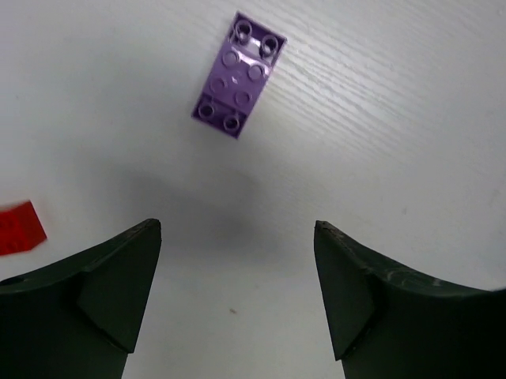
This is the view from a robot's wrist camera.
Operator: Suppose each object is pasted where the other one was. Is the red lego at <21, 232> now to the left or right of the dark purple studded plastic brick at <250, 50>?
Robot: right
Operator: If my eyes are on the red lego at <21, 232> and I'm where the camera is, should I glance right or left to spot the dark purple studded plastic brick at <250, 50>?
Robot: right
